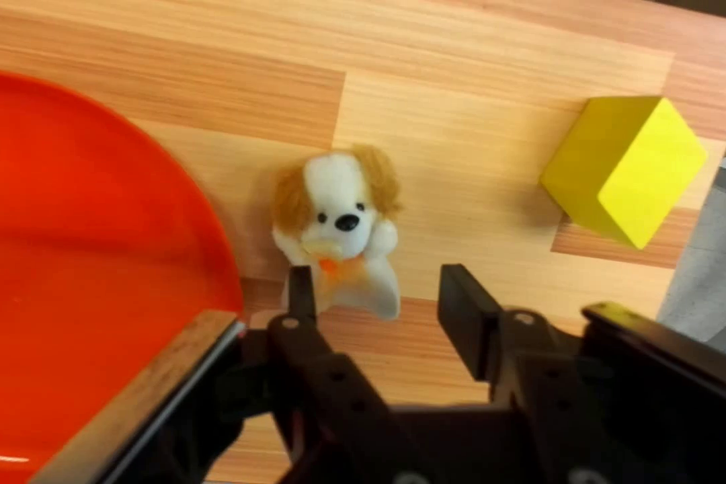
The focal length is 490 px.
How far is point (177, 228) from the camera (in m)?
0.201
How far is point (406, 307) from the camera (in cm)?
23.0
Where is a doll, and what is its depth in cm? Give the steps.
Pixel: (333, 201)
Edge pixels: (335, 150), (335, 304)
Span in the image = 304 − 150 = 154 px
True span ≈ 6.1 cm
Depth = focal length × true span / span in the image = 490 × 6.1 / 154 = 19.4 cm
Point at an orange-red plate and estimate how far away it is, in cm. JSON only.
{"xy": [37, 222], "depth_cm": 19.8}
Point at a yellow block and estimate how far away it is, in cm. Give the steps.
Pixel: (622, 167)
Edge pixels: (584, 227), (667, 98)
Span in the image = √((667 − 584)² + (227 − 98)²) = 153 px
True span ≈ 5.5 cm
Depth = focal length × true span / span in the image = 490 × 5.5 / 153 = 17.6 cm
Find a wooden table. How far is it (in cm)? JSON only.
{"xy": [461, 73], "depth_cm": 19.9}
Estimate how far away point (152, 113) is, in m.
0.193
